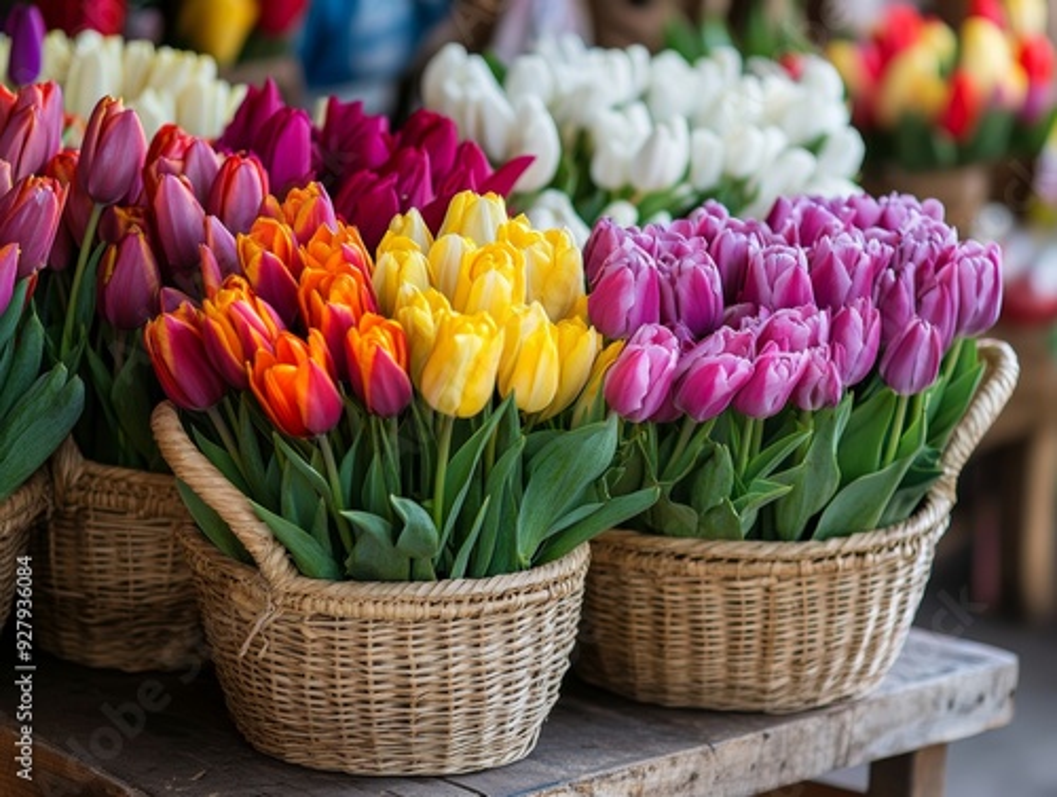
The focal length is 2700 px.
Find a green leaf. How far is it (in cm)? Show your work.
Position in the image: (561, 478)
Edges: (518, 557), (612, 415)
Span in the image = sqrt((612 - 518)**2 + (557 - 415)**2) = 170 px
Actual span ~ 9.3 cm
Distance from the camera = focal length * actual span / span in the image = 2700 * 9.3 / 170 = 147.7 cm
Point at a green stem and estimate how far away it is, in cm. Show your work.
Position in the image: (77, 286)
Edges: (66, 366), (96, 206)
Span in the image = sqrt((96 - 66)**2 + (366 - 206)**2) = 163 px
Actual span ~ 9.6 cm
Distance from the camera = focal length * actual span / span in the image = 2700 * 9.6 / 163 = 159.0 cm
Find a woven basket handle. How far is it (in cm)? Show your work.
Position in the image: (220, 495)
Edges: (153, 413), (290, 580)
Span in the image = sqrt((290 - 153)**2 + (580 - 413)**2) = 216 px
Actual span ~ 11.8 cm
Distance from the camera = focal length * actual span / span in the image = 2700 * 11.8 / 216 = 147.5 cm
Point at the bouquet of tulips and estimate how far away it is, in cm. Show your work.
Position in the image: (400, 394)
Edges: (146, 335), (654, 487)
Span in the image = sqrt((654 - 146)**2 + (487 - 335)**2) = 530 px
Actual span ~ 28.9 cm
Distance from the camera = focal length * actual span / span in the image = 2700 * 28.9 / 530 = 147.2 cm
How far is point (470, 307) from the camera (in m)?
1.471
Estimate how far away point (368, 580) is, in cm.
147.1
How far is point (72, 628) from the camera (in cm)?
164.1
